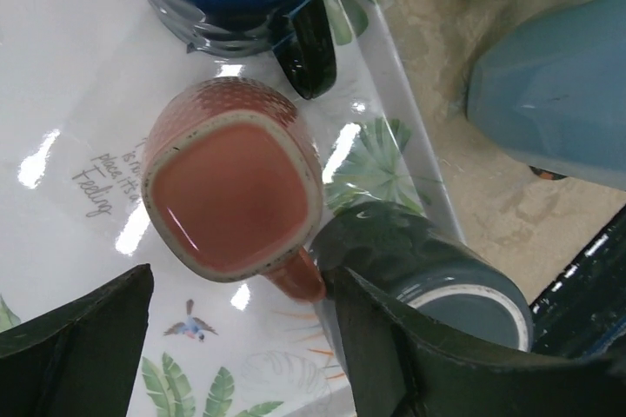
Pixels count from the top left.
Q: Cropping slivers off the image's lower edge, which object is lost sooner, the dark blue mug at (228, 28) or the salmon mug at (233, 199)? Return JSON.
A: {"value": "the salmon mug"}
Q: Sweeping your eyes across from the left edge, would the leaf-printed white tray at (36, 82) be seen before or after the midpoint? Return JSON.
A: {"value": "before"}
